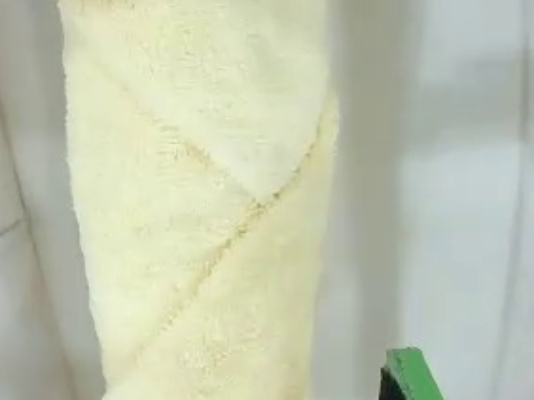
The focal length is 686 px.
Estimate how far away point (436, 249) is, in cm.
24.8
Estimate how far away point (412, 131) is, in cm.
23.2
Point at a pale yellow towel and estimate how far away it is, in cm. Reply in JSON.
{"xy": [191, 173], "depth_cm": 18.1}
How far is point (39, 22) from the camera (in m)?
0.248
